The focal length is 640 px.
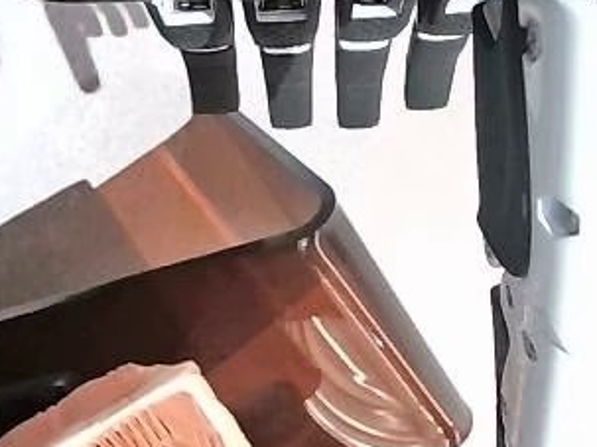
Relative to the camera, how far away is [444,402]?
1.645ft

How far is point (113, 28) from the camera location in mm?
592

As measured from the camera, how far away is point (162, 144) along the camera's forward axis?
2.163ft

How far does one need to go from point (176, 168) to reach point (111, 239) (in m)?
0.097

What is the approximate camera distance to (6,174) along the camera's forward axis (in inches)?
23.50

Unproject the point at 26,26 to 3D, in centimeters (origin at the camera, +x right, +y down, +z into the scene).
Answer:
(-23.9, -17.4, 56.0)

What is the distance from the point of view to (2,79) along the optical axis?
0.567 m

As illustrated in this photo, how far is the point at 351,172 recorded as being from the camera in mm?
776

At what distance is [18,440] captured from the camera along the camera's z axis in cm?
33.0

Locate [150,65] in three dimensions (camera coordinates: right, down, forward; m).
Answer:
(-0.145, -0.155, 0.621)

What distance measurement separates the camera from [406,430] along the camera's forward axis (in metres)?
0.530

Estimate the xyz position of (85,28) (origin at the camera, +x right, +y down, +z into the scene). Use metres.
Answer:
(-0.195, -0.180, 0.582)

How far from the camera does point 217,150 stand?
2.233ft
